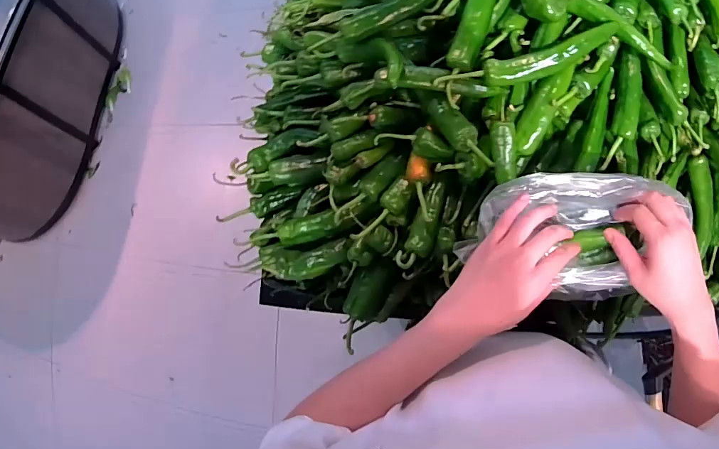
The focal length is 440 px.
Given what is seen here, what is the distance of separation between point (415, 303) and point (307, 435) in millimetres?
268

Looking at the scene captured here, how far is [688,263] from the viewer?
33.3 cm

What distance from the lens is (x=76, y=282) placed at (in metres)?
1.666

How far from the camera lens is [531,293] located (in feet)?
1.241

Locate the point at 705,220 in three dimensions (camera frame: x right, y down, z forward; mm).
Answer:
(462, 13, 453)

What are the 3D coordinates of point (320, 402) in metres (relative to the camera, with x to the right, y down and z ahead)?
(-0.041, 0.187, 0.430)

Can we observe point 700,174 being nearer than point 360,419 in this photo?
No

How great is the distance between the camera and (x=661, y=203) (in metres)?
0.362

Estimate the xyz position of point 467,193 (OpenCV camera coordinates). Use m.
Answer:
(0.131, -0.037, 0.522)

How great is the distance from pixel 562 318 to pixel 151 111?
1.927m

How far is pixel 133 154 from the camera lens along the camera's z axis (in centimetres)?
177.0

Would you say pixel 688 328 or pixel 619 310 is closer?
pixel 688 328

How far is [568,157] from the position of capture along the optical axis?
512 mm

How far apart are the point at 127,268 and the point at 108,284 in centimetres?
12.8

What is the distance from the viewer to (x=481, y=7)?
0.449m

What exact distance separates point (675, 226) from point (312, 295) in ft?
1.611

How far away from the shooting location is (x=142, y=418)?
1.580 meters

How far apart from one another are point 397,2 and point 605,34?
24.6 centimetres

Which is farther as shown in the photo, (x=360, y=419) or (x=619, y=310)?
(x=619, y=310)

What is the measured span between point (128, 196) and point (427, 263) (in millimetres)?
1594

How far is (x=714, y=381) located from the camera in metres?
0.325
